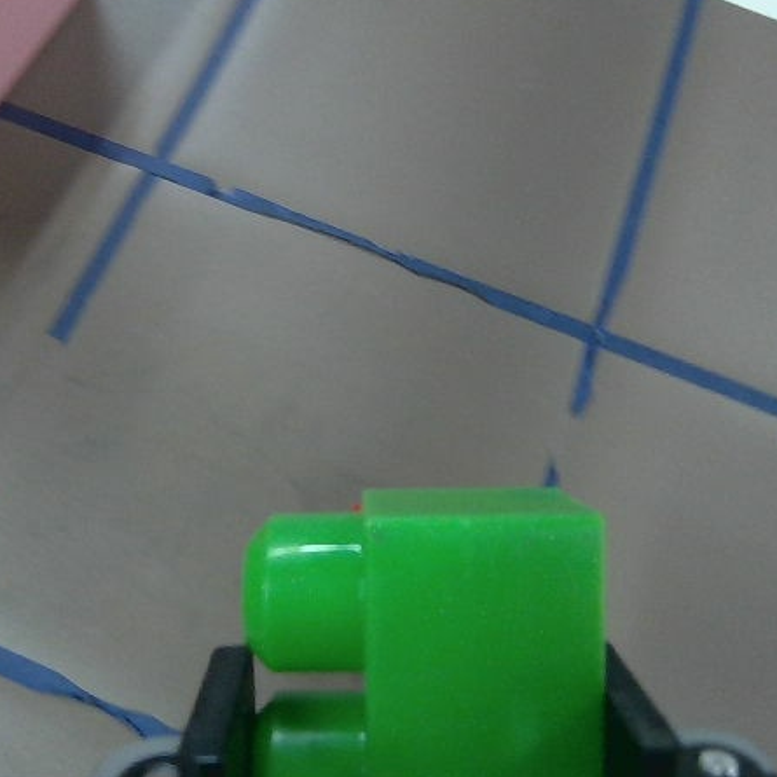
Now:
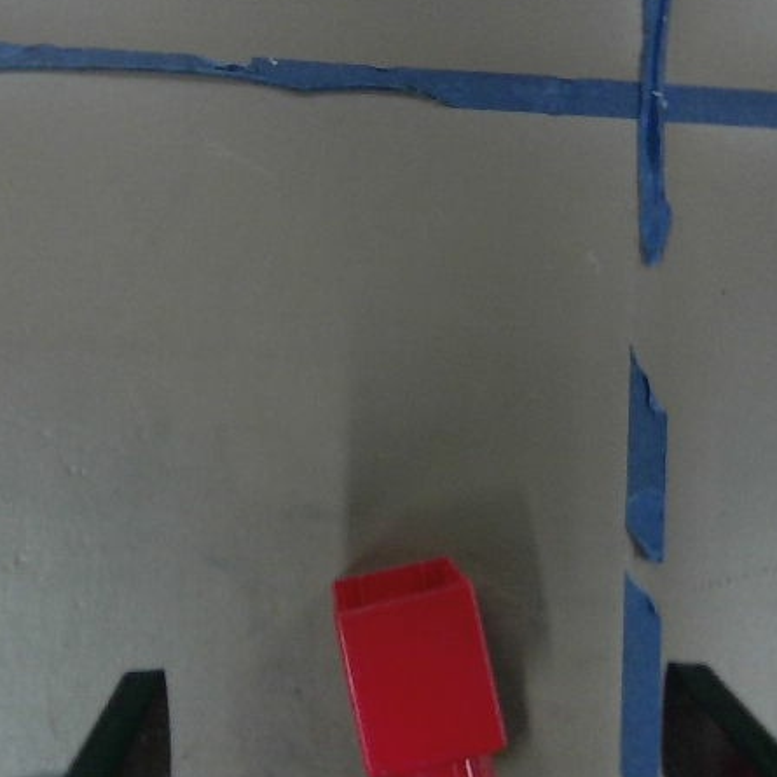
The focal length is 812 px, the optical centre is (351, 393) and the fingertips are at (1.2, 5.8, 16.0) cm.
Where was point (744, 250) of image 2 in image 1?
[627, 427]
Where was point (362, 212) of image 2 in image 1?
[431, 341]
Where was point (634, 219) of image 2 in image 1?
[571, 390]
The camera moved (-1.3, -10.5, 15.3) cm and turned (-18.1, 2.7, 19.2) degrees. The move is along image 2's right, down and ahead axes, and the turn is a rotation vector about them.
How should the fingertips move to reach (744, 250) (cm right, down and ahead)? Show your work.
Same point in image 1: (627, 427)
Lens distortion: small
Without the rotation = (627, 427) rotated by (18.1, -2.7, -19.2) degrees = (551, 79)
Shift in x = 551 - 744 = -193 px
Pixels from centre = 551 - 351 = 200 px
Depth = (focal length × move right - pixels from centre × move ahead) / shift = (812 × (-1.3) - 200 × 15.3) / (-193) = (-1055.6 - 3060) / (-193) = -4115.6 / (-193) = 21.3 cm
Right of the camera = (x - centre x) × depth / focal length = (744 - 351) × 21.3 / 812 = 10.3 cm
Down from the camera = (y - centre y) × depth / focal length = (250 - 393) × 21.3 / 812 = -3.8 cm
From the fingertips = (right, down, depth) - fingertips = (10.3, -3.8, 21.3) - (1.2, 5.8, 16.0) = (9.1, -9.6, 5.3) cm
Between the fingers? no
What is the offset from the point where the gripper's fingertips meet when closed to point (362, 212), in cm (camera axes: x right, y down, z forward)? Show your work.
Same point in image 1: (431, 341)
Lens distortion: small
Without the rotation = (431, 341) rotated by (18.1, -2.7, -19.2) degrees = (329, 55)
Shift in y = 55 - 212 = -157 px
Pixels from centre = 55 - 393 = -338 px
Depth = (focal length × move down - pixels from centre × move ahead) / shift = (812 × (-10.5) - (-338) × 15.3) / (-157) = (-8526 - (-5171.4)) / (-157) = -3354.6 / (-157) = 21.4 cm
Right of the camera = (x - centre x) × depth / focal length = (362 - 351) × 21.4 / 812 = 0.3 cm
Down from the camera = (y - centre y) × depth / focal length = (212 - 393) × 21.4 / 812 = -4.8 cm
From the fingertips = (right, down, depth) - fingertips = (0.3, -4.8, 21.4) - (1.2, 5.8, 16.0) = (-0.9, -10.6, 5.4) cm
Between the fingers? no
